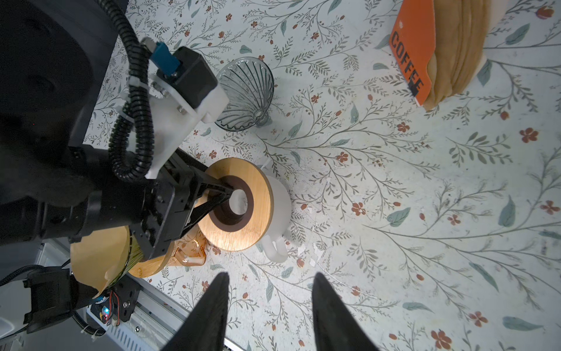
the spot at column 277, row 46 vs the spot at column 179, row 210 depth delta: 23 cm
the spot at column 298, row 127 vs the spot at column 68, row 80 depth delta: 26 cm
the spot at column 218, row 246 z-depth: 23 cm
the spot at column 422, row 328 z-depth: 24 cm
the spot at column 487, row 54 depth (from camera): 26 cm
